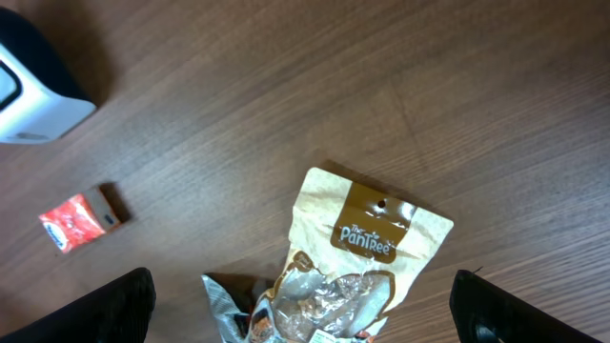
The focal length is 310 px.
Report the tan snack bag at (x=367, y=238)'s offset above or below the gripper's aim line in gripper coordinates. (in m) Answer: down by 0.112 m
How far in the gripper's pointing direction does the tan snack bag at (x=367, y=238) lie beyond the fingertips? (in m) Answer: around 0.172 m
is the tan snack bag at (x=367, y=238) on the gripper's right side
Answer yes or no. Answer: yes
